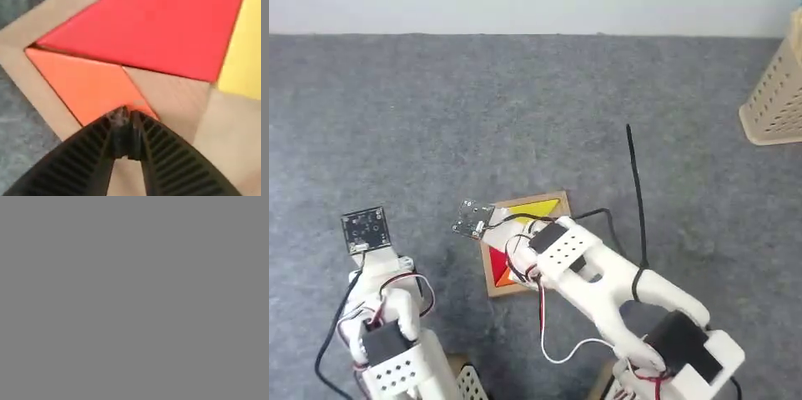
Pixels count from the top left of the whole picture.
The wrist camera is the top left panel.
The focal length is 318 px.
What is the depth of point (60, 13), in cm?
11.2
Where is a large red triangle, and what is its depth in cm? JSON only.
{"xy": [165, 17], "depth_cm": 11.4}
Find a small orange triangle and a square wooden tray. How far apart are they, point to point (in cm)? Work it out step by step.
Small orange triangle: pixel (85, 83), depth ≈ 11.9 cm
Square wooden tray: pixel (18, 49), depth ≈ 11.5 cm
Offset in the image plane ≈ 2.7 cm
Depth offset = 11.9 − 11.5 = 0.4 cm
Straight-line distance = √(offset in the image plane² + depth offset²) = √(2.7² + 0.4²) = 2.7 cm
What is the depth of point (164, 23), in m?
0.115
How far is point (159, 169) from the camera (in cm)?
9.3
